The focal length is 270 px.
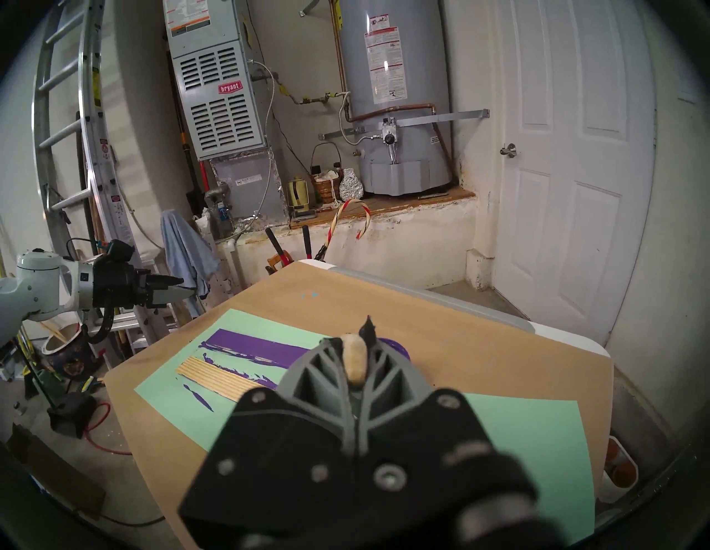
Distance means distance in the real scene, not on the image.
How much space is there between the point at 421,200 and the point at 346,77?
872 millimetres

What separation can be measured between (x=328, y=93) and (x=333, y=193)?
614 mm

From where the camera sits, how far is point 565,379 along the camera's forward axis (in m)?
0.290

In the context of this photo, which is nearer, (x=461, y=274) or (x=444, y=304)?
(x=444, y=304)

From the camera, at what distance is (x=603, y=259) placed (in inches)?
33.47

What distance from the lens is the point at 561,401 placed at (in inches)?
10.48

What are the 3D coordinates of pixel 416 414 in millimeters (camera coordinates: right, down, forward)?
(17, 40, 69)

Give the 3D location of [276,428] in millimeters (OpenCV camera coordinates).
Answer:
(-19, 41, 64)

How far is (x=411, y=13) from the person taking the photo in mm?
1217

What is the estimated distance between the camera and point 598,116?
73.0cm

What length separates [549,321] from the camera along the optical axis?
1.217m

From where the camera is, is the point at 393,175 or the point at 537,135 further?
the point at 393,175

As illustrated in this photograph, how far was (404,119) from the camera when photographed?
141.0 centimetres

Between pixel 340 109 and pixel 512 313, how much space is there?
5.903 ft

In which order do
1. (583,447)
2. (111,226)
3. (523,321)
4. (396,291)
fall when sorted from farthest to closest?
(111,226), (396,291), (523,321), (583,447)

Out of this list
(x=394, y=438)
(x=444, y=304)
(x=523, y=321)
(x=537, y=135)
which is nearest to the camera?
(x=394, y=438)

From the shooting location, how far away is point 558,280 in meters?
1.115

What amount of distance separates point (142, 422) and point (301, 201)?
1518 millimetres

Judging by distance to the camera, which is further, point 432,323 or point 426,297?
point 426,297

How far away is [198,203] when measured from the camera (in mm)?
1691

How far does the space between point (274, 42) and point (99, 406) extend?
2558 mm

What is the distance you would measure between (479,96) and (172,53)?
61.43 inches

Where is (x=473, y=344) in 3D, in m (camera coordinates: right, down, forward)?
(0.170, 0.108, 0.366)
